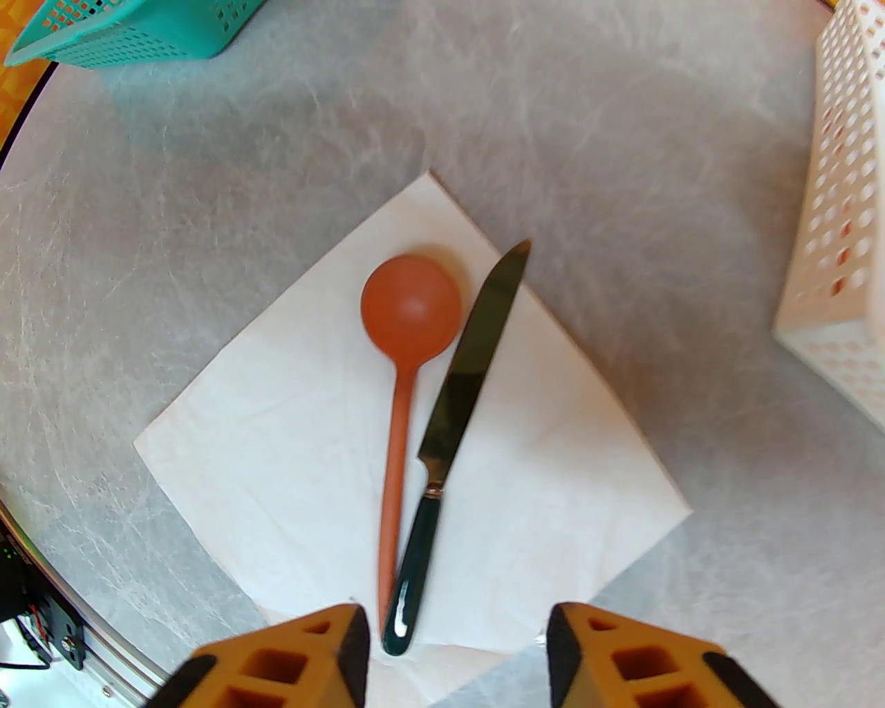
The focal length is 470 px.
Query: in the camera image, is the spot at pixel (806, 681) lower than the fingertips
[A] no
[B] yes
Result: B
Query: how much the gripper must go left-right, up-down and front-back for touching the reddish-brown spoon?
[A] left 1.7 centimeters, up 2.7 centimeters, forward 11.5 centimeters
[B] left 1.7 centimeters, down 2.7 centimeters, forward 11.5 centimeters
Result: A
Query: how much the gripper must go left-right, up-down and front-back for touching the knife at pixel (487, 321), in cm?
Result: Right 1.4 centimeters, up 1.8 centimeters, forward 12.6 centimeters.
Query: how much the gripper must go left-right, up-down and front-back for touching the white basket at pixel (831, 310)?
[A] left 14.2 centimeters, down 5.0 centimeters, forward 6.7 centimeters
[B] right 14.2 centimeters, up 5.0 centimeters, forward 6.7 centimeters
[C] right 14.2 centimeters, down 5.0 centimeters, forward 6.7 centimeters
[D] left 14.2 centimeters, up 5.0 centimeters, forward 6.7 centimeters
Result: B
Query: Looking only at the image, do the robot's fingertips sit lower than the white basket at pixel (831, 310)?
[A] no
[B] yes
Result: B
